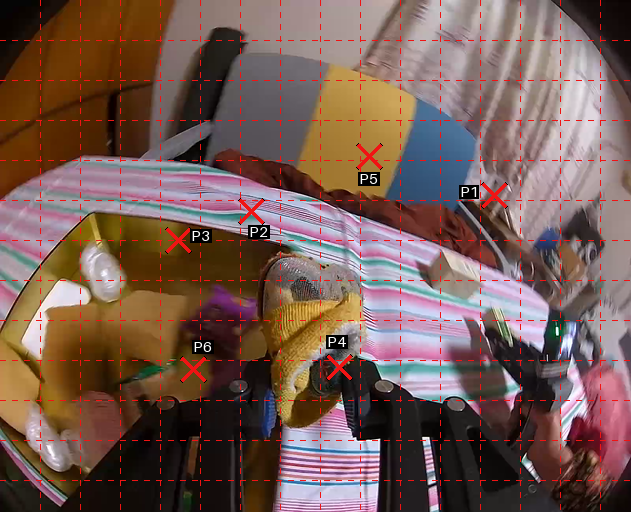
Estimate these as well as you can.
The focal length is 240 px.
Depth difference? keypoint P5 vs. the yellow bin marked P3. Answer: 60.6 centimeters.
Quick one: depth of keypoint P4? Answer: 8.7 centimeters.
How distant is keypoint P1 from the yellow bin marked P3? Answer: 149.1 centimeters.
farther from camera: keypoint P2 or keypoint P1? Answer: Keypoint P1.
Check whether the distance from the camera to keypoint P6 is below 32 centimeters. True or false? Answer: True.
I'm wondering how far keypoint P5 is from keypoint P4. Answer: 94.0 centimeters.
